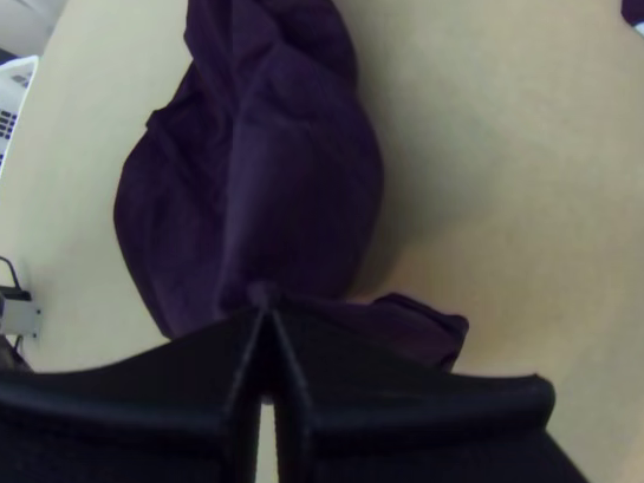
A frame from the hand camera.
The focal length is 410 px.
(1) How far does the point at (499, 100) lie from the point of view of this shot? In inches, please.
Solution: 11.2 in
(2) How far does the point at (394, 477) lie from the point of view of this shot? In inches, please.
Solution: 1.5 in
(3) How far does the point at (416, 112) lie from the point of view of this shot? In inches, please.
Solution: 12.2 in
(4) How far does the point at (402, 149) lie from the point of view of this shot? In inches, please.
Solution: 12.3 in
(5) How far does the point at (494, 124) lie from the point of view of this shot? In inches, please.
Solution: 11.2 in
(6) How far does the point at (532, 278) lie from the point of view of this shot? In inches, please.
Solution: 10.3 in
